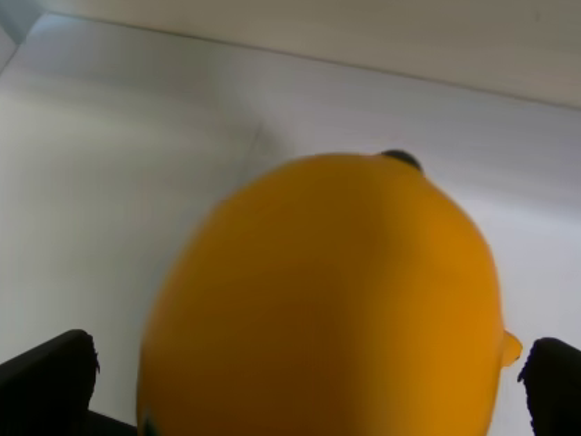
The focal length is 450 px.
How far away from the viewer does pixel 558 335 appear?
0.18 metres

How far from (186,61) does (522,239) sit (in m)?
0.20

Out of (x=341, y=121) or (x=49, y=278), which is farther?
(x=341, y=121)

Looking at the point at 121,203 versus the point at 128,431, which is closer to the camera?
the point at 128,431

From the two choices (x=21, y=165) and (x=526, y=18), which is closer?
(x=526, y=18)

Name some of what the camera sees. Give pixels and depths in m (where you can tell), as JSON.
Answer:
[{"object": "orange toy", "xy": [321, 311]}, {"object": "shelf", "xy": [126, 143], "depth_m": 0.230}]

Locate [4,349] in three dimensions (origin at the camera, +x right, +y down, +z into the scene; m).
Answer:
(-0.122, 0.056, 0.188)

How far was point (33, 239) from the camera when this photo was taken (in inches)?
8.26

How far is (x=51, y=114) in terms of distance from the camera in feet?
0.79

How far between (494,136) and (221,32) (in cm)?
15.4

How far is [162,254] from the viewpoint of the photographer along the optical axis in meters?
0.20

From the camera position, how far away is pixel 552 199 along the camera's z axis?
20.5cm

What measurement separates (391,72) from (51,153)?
182 millimetres

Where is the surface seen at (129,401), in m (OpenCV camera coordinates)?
(-0.064, 0.074, 0.176)

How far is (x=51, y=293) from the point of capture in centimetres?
19.8

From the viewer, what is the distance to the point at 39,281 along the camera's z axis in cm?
20.0

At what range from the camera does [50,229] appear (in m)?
0.21

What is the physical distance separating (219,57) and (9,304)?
0.538ft
